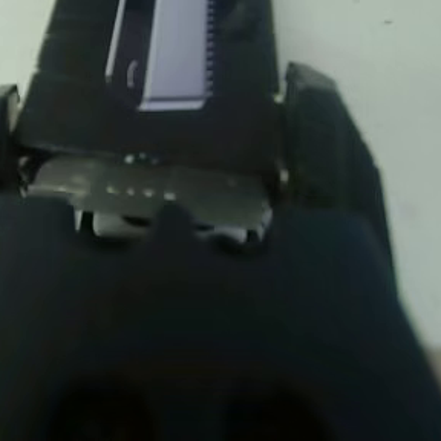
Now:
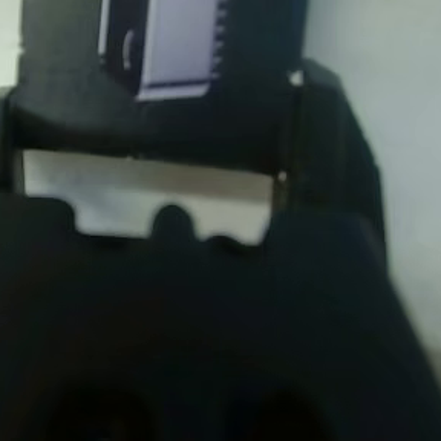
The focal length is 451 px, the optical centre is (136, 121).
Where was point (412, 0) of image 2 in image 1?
hidden
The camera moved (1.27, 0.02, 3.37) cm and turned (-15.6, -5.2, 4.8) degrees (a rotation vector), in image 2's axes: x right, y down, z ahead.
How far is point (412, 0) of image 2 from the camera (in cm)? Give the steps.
In image 1: hidden, so can't triangulate
Depth by eye ≈ 11.4 cm
